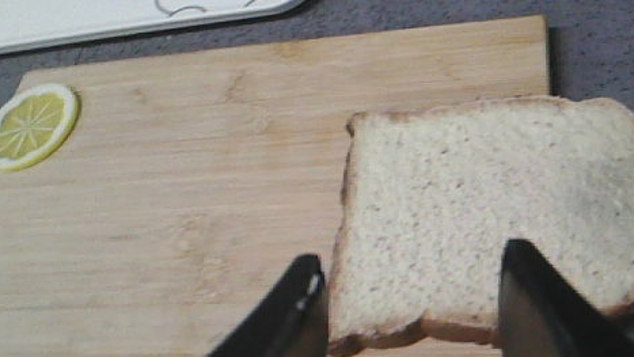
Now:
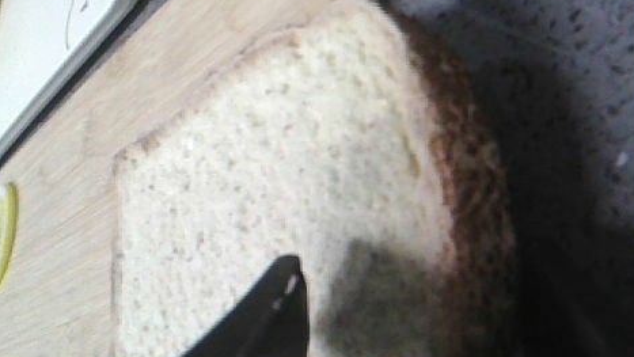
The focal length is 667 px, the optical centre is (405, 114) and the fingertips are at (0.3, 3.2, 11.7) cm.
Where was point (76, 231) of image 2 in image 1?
[206, 150]
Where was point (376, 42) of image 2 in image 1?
[625, 125]
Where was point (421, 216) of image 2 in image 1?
out of view
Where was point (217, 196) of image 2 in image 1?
[482, 163]
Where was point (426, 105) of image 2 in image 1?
out of view
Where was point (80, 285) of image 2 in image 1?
[211, 191]
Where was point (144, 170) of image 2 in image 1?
[389, 131]
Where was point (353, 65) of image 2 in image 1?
[607, 130]
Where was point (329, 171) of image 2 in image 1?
[586, 172]
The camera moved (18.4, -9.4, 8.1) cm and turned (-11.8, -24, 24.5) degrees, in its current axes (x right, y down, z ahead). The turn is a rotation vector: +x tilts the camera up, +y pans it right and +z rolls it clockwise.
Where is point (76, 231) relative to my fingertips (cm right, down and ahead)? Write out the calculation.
In image 1: (206, 150)
Lens distortion: small
Corrected for the turn = (206, 150) rotated by (11.8, 24, -24.5) degrees = (487, 34)
Parallax in x = 487 - 76 = 411 px
Pixels from centre = 487 - 405 = 82 px
Depth = (focal length * move right - pixels from centre * move ahead) / parallax = (667 * 18.4 - 82 * 8.1) / 411 = (12272.8 - 664.2) / 411 = 11608.6 / 411 = 28.2 cm
Right of the camera = (x - centre x) * depth / focal length = (76 - 405) * 28.2 / 667 = -13.9 cm
Down from the camera = (y - centre y) * depth / focal length = (231 - 114) * 28.2 / 667 = 4.9 cm
Offset = (right, down, depth) - fingertips = (-13.9, 4.9, 28.2) - (0.3, 3.2, 11.7) = (-14.2, 1.7, 16.5) cm
If I closed now, would that point be between the fingertips? no
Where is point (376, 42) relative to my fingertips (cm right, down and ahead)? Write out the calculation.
In image 1: (625, 125)
Lens distortion: small
Corrected for the turn = (625, 125) rotated by (11.8, 24, -24.5) degrees = (962, -225)
Parallax in x = 962 - 376 = 586 px
Pixels from centre = 962 - 405 = 557 px
Depth = (focal length * move right - pixels from centre * move ahead) / parallax = (667 * 18.4 - 557 * 8.1) / 586 = (12272.8 - 4511.7) / 586 = 7761.1 / 586 = 13.2 cm
Right of the camera = (x - centre x) * depth / focal length = (376 - 405) * 13.2 / 667 = -0.6 cm
Down from the camera = (y - centre y) * depth / focal length = (42 - 114) * 13.2 / 667 = -1.4 cm
Offset = (right, down, depth) - fingertips = (-0.6, -1.4, 13.2) - (0.3, 3.2, 11.7) = (-0.9, -4.6, 1.5) cm
If I closed now, would that point be between the fingertips? no
